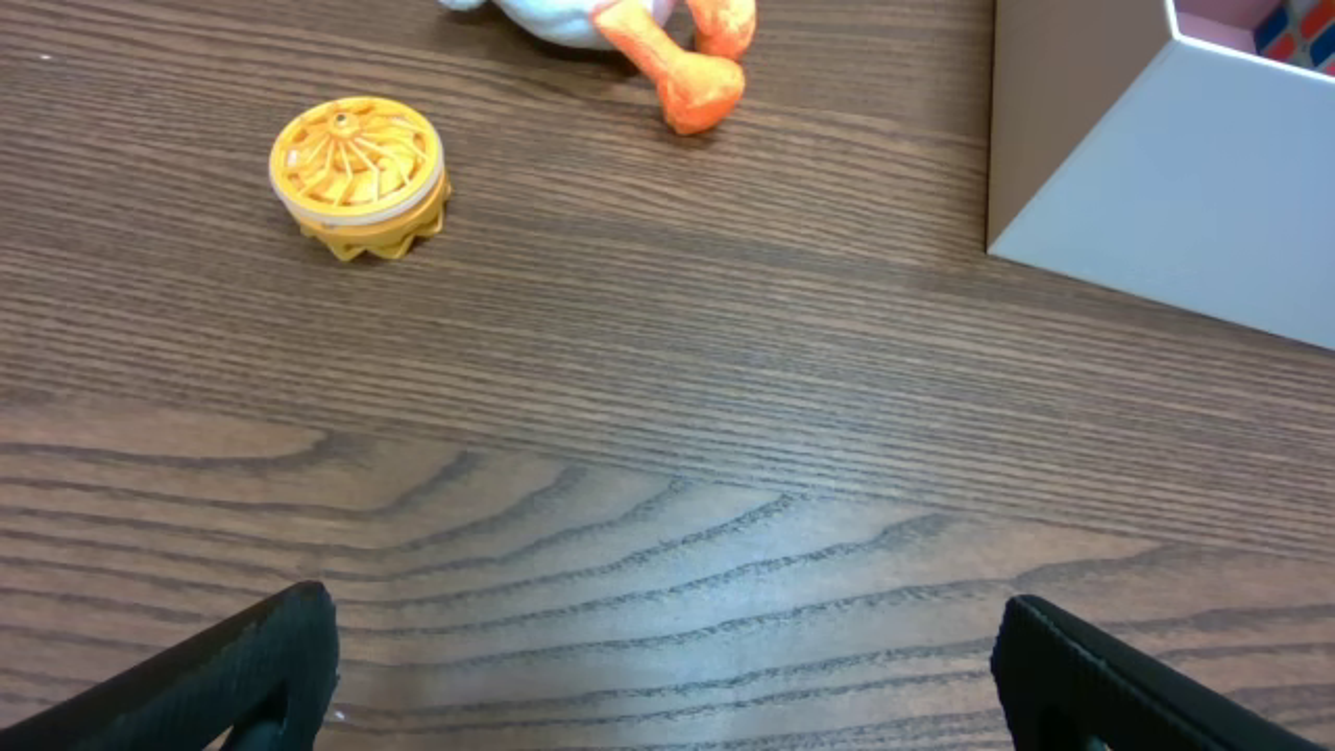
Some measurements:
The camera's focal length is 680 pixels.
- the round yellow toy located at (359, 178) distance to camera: 202 mm
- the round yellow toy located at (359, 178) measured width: 50 mm
